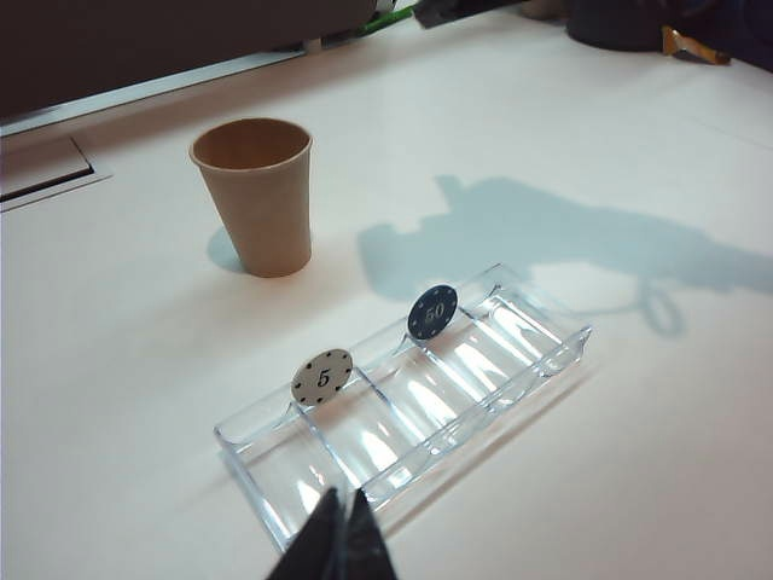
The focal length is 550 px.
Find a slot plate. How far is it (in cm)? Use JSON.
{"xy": [42, 169], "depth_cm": 51.4}
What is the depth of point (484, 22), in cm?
80.4
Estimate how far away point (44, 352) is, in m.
0.346
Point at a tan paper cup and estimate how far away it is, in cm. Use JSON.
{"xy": [255, 195], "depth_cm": 33.9}
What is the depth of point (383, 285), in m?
0.386
